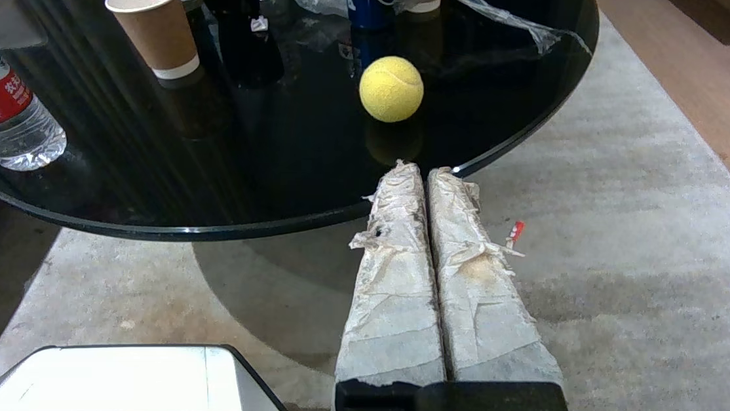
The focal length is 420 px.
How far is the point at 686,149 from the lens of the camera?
96.1 cm

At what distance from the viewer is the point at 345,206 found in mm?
382

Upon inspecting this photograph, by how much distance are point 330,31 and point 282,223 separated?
332mm

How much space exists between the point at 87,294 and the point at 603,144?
1.189 m

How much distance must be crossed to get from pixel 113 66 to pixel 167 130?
186mm

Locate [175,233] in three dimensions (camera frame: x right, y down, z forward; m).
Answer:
(-0.167, 0.024, 0.381)

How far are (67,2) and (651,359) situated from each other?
3.750 feet

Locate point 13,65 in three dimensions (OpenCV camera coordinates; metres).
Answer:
(-0.484, -0.193, 0.602)

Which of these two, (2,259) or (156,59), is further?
(2,259)

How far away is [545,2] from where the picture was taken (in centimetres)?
58.1

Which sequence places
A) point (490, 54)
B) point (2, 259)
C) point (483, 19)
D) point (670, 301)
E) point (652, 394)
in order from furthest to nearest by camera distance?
point (2, 259)
point (670, 301)
point (652, 394)
point (483, 19)
point (490, 54)

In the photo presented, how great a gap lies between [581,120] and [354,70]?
78.2cm

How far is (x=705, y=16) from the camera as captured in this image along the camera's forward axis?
130.7 centimetres

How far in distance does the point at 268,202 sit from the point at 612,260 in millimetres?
703

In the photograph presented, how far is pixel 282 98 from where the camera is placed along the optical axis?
49.6 centimetres

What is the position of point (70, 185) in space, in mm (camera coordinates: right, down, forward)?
(-294, -20, 432)

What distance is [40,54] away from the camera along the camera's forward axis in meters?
0.617

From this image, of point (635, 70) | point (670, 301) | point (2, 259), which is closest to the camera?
point (670, 301)

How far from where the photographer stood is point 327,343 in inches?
29.42

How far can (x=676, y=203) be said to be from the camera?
0.862 metres

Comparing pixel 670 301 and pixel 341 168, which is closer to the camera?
pixel 341 168

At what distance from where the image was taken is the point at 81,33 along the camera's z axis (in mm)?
651

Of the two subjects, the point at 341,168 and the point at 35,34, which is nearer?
the point at 341,168
